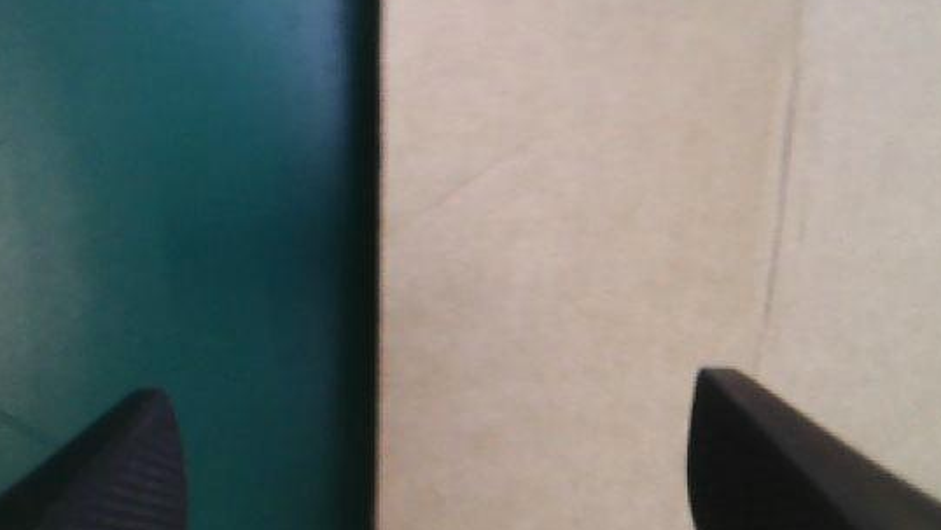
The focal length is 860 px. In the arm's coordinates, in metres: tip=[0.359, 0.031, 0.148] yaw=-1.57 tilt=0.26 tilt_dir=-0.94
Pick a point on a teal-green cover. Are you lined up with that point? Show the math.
Teal-green cover: at (126, 27)
Where the gripper would land: (358, 285)
Error right in the image ≈ -0.044 m
Error up in the image ≈ 0.059 m
Image right, in the arm's axes = (cos(yaw), sin(yaw)) = (cos(-1.57), sin(-1.57)) = (0.001, -1.000)
Image up, in the arm's axes = (-sin(yaw), cos(yaw)) = (1.000, 0.001)
Move = error right * image right + error up * image up = -0.044 * (0.001, -1.000) + 0.059 * (1.000, 0.001) = (0.059, 0.044) m
New position = tip + move = (0.359, 0.031) + (0.059, 0.044) = (0.418, 0.075) m
Distance to move = sqrt(0.059^2 + 0.044^2) = 0.074 m
Lined up (within 0.02 m)? 0.074 >= 0.02, so no
